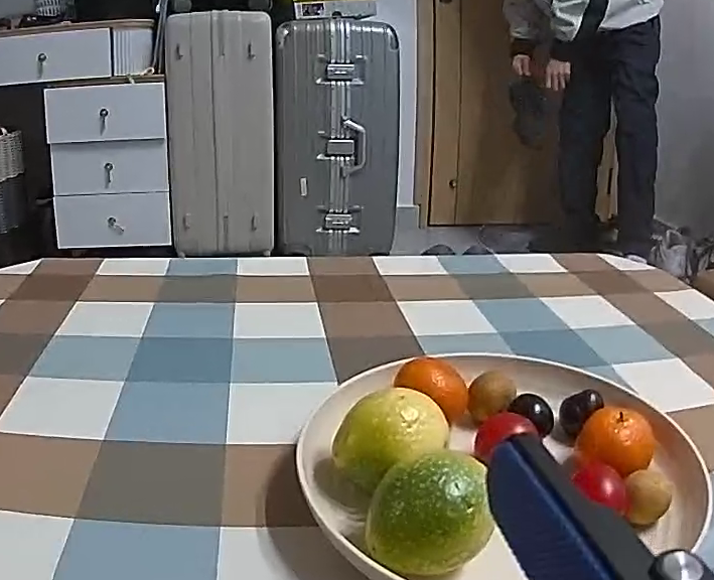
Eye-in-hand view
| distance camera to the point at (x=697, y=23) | 254.3 centimetres |
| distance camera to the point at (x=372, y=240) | 225.7 centimetres |
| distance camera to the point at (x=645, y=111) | 211.1 centimetres |
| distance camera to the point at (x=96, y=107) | 191.3 centimetres |
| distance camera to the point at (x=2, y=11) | 223.0 centimetres |
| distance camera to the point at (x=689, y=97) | 270.8 centimetres |
